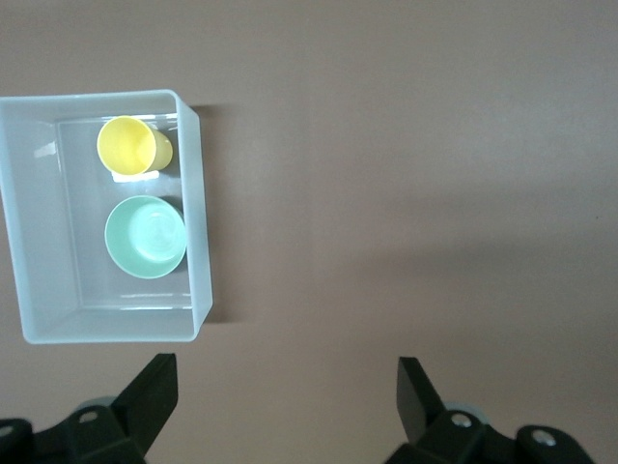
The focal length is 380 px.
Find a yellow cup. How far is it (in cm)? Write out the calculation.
Pixel: (131, 149)
Edges: (97, 145), (171, 145)
Size in pixels = 171 - 97 = 74 px
Physical size ≈ 9.5 cm
Depth = focal length * physical size / size in pixels = 380 * 9.5 / 74 = 48.8 cm
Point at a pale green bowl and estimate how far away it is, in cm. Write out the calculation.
Pixel: (145, 227)
Edges: (145, 195), (145, 277)
Size in pixels = 277 - 195 = 82 px
Physical size ≈ 12.2 cm
Depth = focal length * physical size / size in pixels = 380 * 12.2 / 82 = 56.5 cm
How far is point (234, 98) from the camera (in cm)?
54.5
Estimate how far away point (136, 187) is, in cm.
56.9
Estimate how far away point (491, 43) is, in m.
0.523
